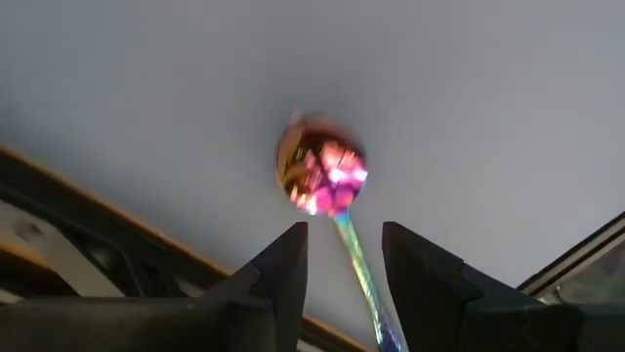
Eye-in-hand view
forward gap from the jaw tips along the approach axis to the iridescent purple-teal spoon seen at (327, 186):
5.9 centimetres
